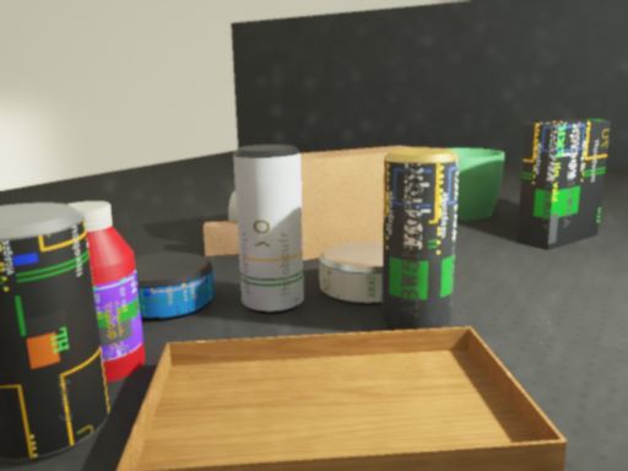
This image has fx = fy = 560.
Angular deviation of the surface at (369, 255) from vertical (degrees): 90
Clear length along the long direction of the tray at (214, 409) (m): 0.20
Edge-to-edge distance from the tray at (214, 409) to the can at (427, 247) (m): 0.02
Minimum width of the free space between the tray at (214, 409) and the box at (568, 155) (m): 0.28
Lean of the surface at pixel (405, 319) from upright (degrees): 0
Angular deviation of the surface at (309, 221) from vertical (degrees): 0
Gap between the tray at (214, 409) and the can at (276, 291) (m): 0.08
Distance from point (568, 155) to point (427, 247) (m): 0.30
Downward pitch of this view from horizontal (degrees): 15
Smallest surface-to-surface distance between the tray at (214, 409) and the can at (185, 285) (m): 0.08
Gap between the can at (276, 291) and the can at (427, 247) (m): 0.07
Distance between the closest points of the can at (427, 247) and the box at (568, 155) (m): 0.23
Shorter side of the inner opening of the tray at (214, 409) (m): 0.13
